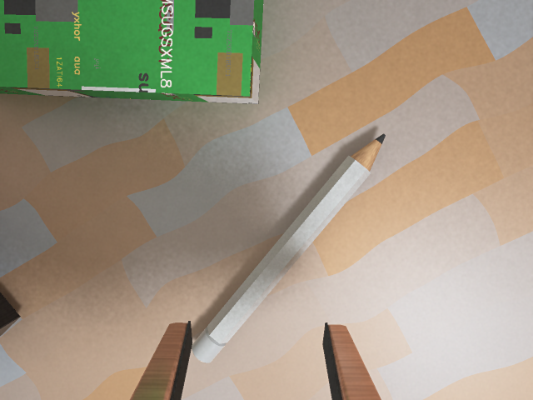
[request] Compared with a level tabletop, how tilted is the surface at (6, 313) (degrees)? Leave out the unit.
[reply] 76
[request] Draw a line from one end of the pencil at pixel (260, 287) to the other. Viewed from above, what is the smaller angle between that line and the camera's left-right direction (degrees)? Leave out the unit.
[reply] 52
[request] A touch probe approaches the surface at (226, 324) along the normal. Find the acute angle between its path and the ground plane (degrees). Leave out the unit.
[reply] 89
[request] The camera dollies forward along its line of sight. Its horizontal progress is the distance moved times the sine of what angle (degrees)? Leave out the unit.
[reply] 9
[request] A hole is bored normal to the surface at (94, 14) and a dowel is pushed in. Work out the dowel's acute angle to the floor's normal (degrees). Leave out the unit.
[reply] 0
